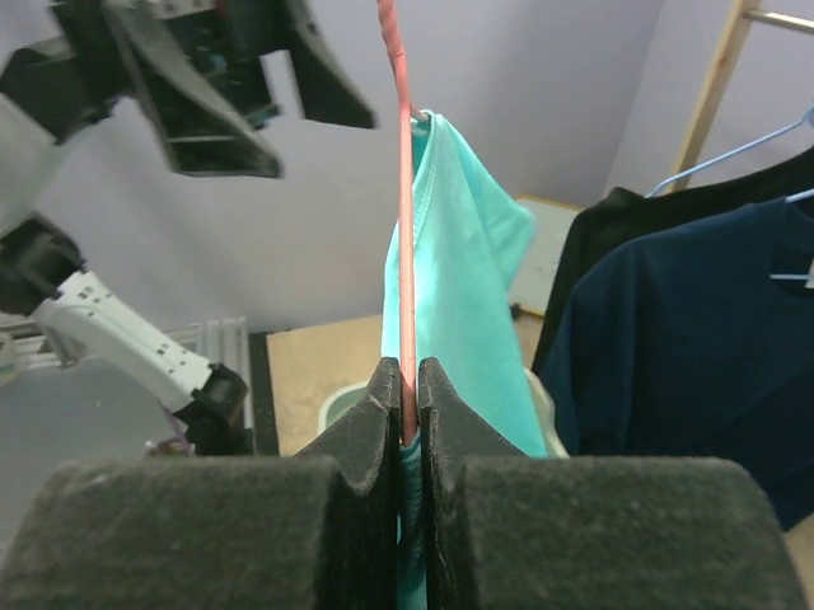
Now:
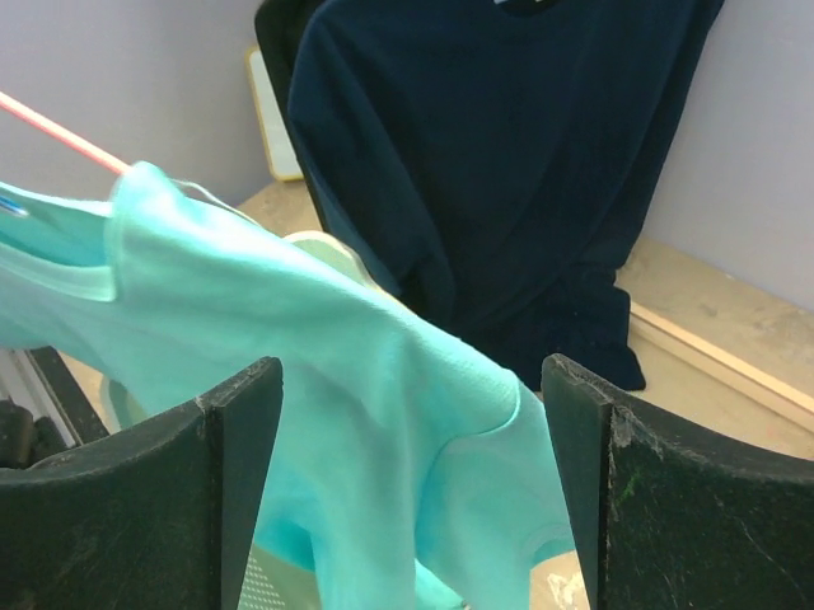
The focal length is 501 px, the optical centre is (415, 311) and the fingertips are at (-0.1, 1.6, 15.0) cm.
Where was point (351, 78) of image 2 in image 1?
[633, 288]
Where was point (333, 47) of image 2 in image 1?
[632, 267]
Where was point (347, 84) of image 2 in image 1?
[627, 291]
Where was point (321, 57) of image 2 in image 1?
[618, 269]
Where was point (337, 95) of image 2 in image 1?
[615, 295]
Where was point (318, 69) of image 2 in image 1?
[611, 274]
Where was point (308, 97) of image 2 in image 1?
[593, 288]
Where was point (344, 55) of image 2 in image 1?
[636, 274]
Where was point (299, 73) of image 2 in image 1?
[597, 271]
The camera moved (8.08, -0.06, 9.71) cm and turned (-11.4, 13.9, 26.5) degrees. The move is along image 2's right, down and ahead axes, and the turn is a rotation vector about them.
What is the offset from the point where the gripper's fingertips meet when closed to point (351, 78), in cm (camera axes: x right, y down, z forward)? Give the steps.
Match in image 1: (633, 288)
Lens distortion: small
Without the rotation = (633, 288) rotated by (11.4, -13.9, -26.5) degrees = (456, 127)
Parallax in x = 456 - 351 = 105 px
Pixels from centre = 456 - 415 = 41 px
Depth = (focal length * move right - pixels from centre * move ahead) / parallax = (501 * 8.08 - 41 * 9.71) / 105 = (4048.08 - 398.11) / 105 = 3649.97 / 105 = 34.8 cm
Right of the camera ≈ -4.5 cm
Down from the camera ≈ -16.4 cm
Offset = (right, down, depth) - fingertips = (-4.5, -16.4, 34.8) - (-0.1, 1.6, 15.0) = (-4.4, -18.0, 19.8) cm
If I closed now, would that point be between the fingertips? no
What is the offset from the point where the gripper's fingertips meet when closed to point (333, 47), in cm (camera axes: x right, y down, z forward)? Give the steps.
Match in image 1: (632, 267)
Lens distortion: small
Without the rotation = (632, 267) rotated by (11.4, -13.9, -26.5) degrees = (447, 107)
Parallax in x = 447 - 333 = 114 px
Pixels from centre = 447 - 415 = 32 px
Depth = (focal length * move right - pixels from centre * move ahead) / parallax = (501 * 8.08 - 32 * 9.71) / 114 = (4048.08 - 310.72) / 114 = 3737.36 / 114 = 32.8 cm
Right of the camera ≈ -5.4 cm
Down from the camera ≈ -17.5 cm
Offset = (right, down, depth) - fingertips = (-5.4, -17.5, 32.8) - (-0.1, 1.6, 15.0) = (-5.3, -19.1, 17.8) cm
If I closed now, would that point be between the fingertips? no
